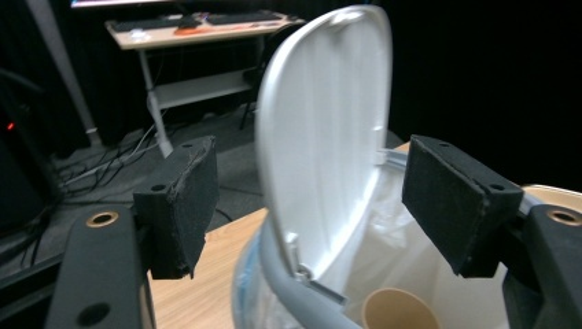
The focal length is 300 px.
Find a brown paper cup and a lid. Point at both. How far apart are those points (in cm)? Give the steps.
Brown paper cup: pixel (398, 311), depth ≈ 30.4 cm
Lid: pixel (323, 137), depth ≈ 17.6 cm
Gap in the image plane ≈ 19.0 cm
Depth gap = 30.4 − 17.6 = 12.8 cm
Total distance = √(gap in the image plane² + depth gap²) = √(19.0² + 12.8²) = 22.9 cm
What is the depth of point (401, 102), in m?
1.553
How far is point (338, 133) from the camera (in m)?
0.195
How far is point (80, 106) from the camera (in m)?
1.822
